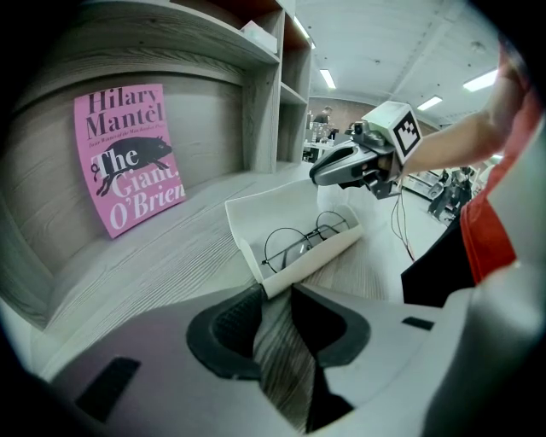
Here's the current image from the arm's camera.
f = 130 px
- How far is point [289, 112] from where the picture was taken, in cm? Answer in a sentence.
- Looking through the camera, point [289, 112] is about 47.6 centimetres away.
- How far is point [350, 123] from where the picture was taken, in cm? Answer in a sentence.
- Looking through the camera, point [350, 123] is about 328.1 centimetres away.
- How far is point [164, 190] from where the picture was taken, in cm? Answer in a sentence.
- Looking through the camera, point [164, 190] is about 19.4 centimetres away.
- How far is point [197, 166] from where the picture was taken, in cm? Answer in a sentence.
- Looking through the camera, point [197, 166] is about 29.6 centimetres away.
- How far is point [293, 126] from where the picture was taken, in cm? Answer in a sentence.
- Looking through the camera, point [293, 126] is about 50.5 centimetres away.
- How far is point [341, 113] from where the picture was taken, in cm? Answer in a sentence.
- Looking through the camera, point [341, 113] is about 322.3 centimetres away.
